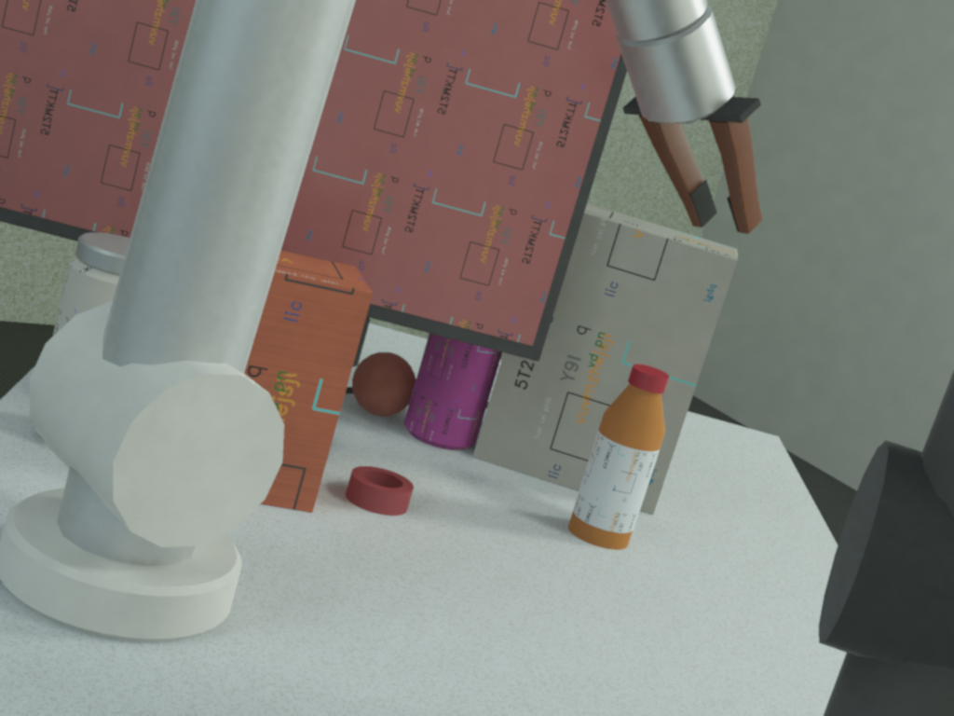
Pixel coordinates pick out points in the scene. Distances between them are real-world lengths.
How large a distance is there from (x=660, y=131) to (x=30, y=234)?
9.623ft

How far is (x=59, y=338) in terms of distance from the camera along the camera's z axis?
97.2cm

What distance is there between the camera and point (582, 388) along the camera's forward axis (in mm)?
1398

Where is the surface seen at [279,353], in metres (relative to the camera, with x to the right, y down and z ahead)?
(-0.138, -0.003, 1.155)

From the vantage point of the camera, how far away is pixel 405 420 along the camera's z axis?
143.9cm

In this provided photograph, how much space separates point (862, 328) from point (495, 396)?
11.013 ft

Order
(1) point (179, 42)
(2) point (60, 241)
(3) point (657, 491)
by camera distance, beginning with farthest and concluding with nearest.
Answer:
1. (2) point (60, 241)
2. (3) point (657, 491)
3. (1) point (179, 42)

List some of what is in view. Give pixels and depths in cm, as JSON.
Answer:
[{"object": "ball", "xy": [383, 383], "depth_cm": 143.3}, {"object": "bottle", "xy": [621, 461], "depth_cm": 128.4}]

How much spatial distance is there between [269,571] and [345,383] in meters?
0.158

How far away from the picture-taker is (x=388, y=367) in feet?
4.715

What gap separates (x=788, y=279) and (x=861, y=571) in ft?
13.456

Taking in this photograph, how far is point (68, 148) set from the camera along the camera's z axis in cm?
129.0

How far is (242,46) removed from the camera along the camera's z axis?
880 mm

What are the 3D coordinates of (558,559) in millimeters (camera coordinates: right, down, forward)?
(62, 152, 1250)

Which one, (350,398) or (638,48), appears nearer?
(638,48)

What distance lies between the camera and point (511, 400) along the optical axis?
4.624 ft

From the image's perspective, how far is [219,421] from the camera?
0.926 metres

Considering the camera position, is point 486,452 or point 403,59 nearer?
point 403,59
